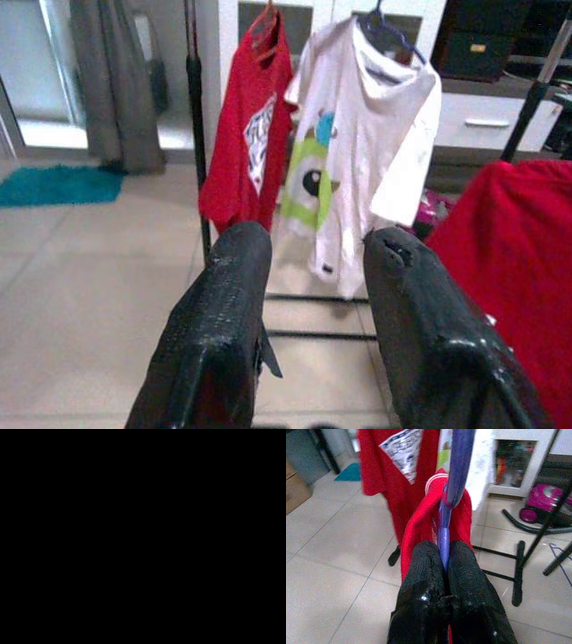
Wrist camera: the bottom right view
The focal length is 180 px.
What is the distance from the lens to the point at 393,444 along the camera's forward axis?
1.542ft

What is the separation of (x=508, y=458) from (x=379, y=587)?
40.50 inches

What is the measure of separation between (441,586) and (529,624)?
0.901 m

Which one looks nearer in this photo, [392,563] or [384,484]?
[384,484]

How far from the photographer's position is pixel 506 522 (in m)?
1.121

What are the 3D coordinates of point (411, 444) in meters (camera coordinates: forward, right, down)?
(0.494, -0.049, -0.248)

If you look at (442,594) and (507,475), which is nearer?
(442,594)

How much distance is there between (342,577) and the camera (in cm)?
95.1

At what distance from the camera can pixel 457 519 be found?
0.382ft

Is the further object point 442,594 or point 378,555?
point 378,555

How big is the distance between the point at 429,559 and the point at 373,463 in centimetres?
47.7

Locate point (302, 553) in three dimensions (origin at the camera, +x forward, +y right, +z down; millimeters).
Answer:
(1059, -747, 109)

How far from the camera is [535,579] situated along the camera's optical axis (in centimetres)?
88.8

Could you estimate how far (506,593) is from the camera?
854 millimetres

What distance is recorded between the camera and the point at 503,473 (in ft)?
3.764

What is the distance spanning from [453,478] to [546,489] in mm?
1179

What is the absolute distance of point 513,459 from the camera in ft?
3.491

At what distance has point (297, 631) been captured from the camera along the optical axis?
2.687 feet

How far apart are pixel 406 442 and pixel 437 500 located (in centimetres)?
44.7

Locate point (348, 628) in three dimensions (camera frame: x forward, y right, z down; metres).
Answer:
(0.808, -0.362, 0.423)

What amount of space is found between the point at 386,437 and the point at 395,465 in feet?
0.249

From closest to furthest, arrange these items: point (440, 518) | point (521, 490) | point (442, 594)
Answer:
point (442, 594) < point (440, 518) < point (521, 490)

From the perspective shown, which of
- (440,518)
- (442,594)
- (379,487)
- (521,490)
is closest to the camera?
(442,594)
